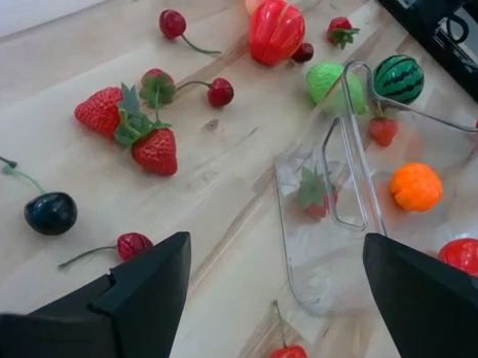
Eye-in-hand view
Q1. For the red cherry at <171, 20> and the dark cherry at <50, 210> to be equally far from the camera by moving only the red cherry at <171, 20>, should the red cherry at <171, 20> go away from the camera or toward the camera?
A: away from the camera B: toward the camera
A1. B

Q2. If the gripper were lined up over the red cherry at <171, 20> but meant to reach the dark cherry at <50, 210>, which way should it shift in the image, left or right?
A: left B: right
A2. A

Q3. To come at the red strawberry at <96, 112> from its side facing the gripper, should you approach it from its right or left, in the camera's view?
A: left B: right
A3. B

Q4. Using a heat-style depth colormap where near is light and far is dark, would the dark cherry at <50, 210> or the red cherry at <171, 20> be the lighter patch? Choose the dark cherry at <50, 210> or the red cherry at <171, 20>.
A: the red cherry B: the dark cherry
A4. B

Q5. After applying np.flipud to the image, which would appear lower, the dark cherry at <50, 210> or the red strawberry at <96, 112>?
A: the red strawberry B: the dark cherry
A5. A

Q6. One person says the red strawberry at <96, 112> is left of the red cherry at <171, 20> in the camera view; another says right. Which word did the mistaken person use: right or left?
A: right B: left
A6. A

